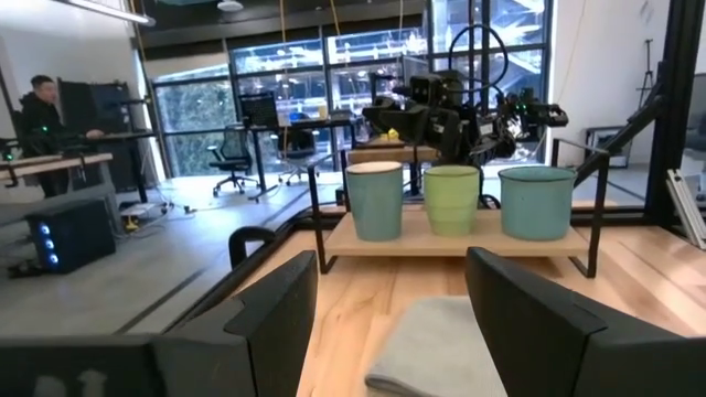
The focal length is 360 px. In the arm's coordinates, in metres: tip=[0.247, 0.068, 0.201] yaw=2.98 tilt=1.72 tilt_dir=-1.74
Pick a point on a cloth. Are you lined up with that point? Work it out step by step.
Cloth: pixel (435, 362)
Where the gripper would land if lowered straight down: below the picture
Error right in the picture ≈ 0.049 m
Error up in the picture ≈ 0.207 m
Picture right, in the arm's axes = (cos(yaw), sin(yaw)) = (cos(2.98), sin(2.98)) = (-0.987, 0.161)
Picture up, in the arm's axes = (-sin(yaw), cos(yaw)) = (-0.161, -0.987)
Move = error right × picture right + error up × picture up = 0.049 × (-0.987, 0.161) + 0.207 × (-0.161, -0.987) = (-0.082, -0.196) m
Goal = tip + move = (0.247, 0.068) + (-0.082, -0.196) = (0.165, -0.128) m
Distance to move = √((-0.082)² + (-0.196)²) = 0.212 m
Lined up (within 0.02 m)? 0.212 ≥ 0.02, so no
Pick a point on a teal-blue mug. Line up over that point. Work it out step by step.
Teal-blue mug: pixel (373, 176)
Where the gripper would land if lowered straight down: below the picture
Error right in the picture ≈ 0.009 m
Error up in the picture ≈ 0.446 m
Picture right, in the arm's axes = (cos(yaw), sin(yaw)) = (cos(2.98), sin(2.98)) = (-0.987, 0.161)
Picture up, in the arm's axes = (-sin(yaw), cos(yaw)) = (-0.161, -0.987)
Move = error right × picture right + error up × picture up = 0.009 × (-0.987, 0.161) + 0.446 × (-0.161, -0.987) = (-0.081, -0.439) m
Goal = tip + move = (0.247, 0.068) + (-0.081, -0.439) = (0.166, -0.371) m
Distance to move = √((-0.081)² + (-0.439)²) = 0.446 m
Lined up to begin with (within 0.02 m)? 0.446 ≥ 0.02, so no
